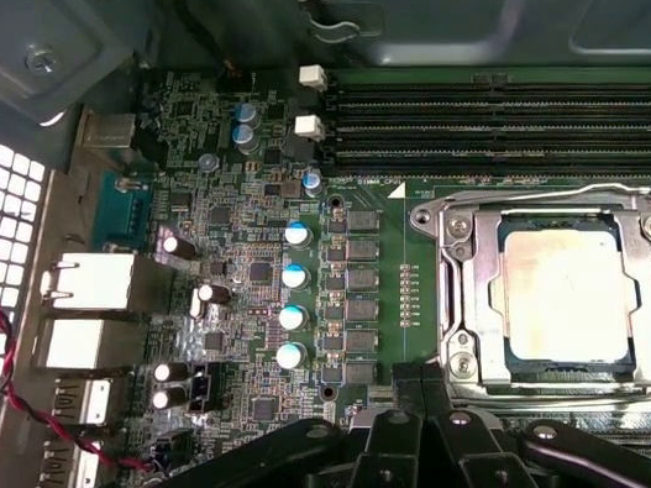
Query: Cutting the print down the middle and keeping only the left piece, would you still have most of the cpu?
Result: no
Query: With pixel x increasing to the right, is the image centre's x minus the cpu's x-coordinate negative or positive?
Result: negative
